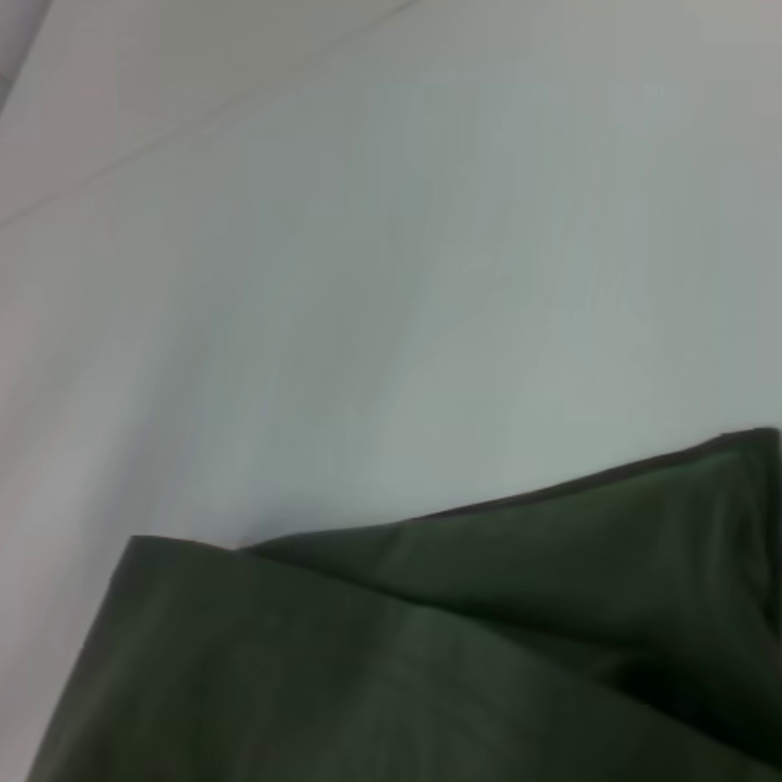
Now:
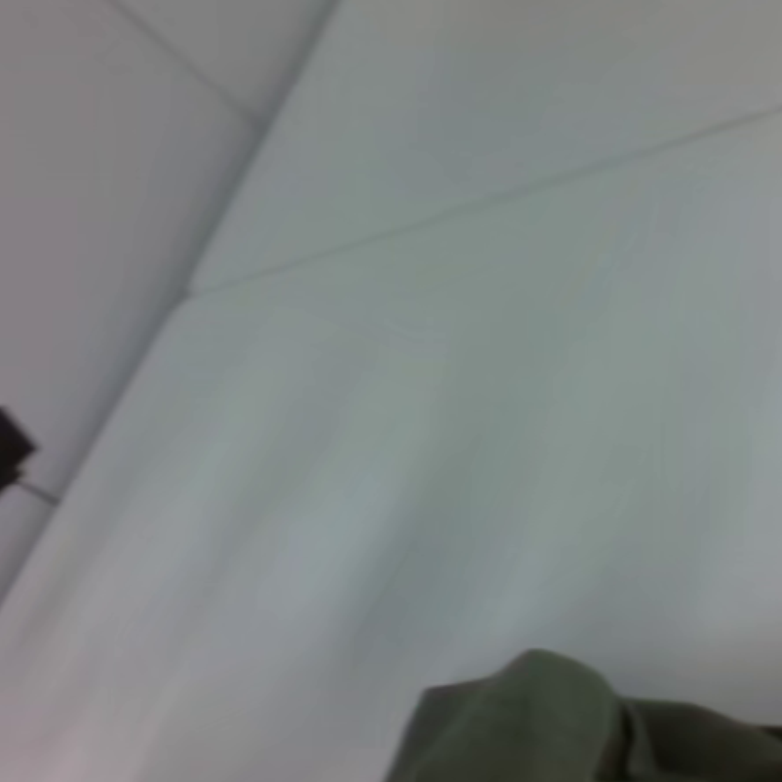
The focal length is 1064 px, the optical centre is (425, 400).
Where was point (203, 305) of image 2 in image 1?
out of view
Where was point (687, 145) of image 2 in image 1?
[378, 32]
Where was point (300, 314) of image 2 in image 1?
[47, 251]
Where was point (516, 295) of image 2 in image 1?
[237, 193]
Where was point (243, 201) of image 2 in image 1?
out of view
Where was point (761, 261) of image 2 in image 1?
[433, 122]
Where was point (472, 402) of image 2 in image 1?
[199, 297]
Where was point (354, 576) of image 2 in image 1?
[95, 478]
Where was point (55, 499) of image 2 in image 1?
out of view
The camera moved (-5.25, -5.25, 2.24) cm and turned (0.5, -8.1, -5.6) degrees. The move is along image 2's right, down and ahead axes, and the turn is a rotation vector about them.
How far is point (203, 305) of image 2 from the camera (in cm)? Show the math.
Same point in image 1: out of view, so can't triangulate
Estimated depth ≈ 86.9 cm
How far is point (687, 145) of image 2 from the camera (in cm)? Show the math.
Same point in image 1: (378, 32)
Lens distortion: small
Corrected for the turn = (378, 32) rotated by (-0.5, 8.1, 5.6) degrees = (564, 45)
Parallax in x = 564 - 687 = -123 px
Pixels from centre = 564 - 425 = 139 px
Depth = (focal length · move right - pixels from centre · move ahead) / parallax = (1064 · (-5.25) - 139 · 2.24) / (-123) = (-5586 - 311.36) / (-123) = -5897.36 / (-123) = 47.9 cm
